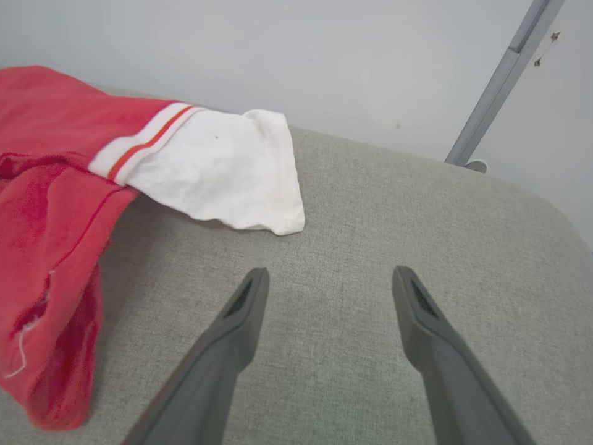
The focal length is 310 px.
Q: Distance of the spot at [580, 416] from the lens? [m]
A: The distance from the camera to the spot at [580, 416] is 0.173m.
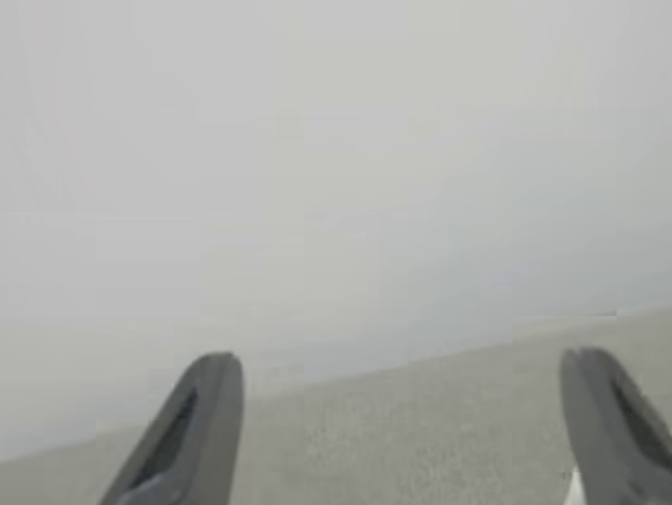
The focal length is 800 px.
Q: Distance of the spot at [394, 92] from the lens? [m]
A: The distance from the camera to the spot at [394, 92] is 0.480m.
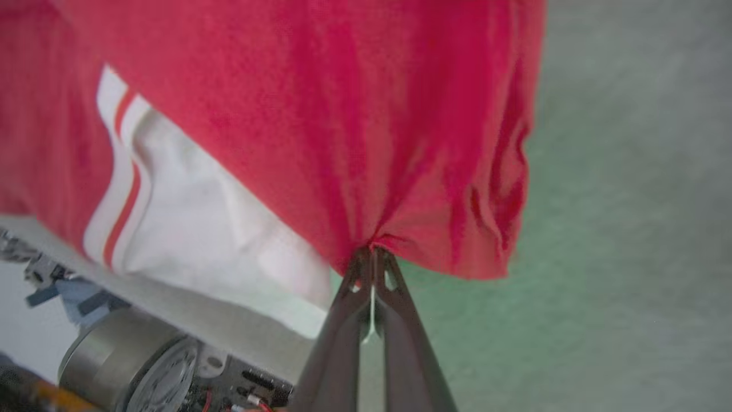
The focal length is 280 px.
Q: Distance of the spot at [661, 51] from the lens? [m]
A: The distance from the camera to the spot at [661, 51] is 0.068m.
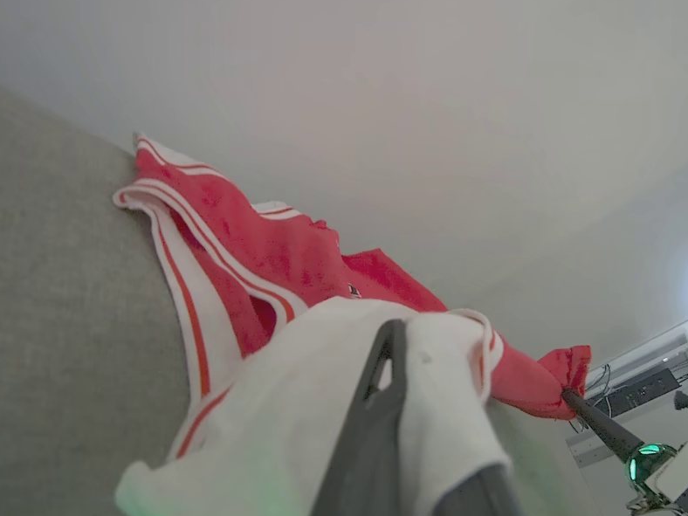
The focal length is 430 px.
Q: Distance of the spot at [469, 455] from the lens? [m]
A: The distance from the camera to the spot at [469, 455] is 0.062m.
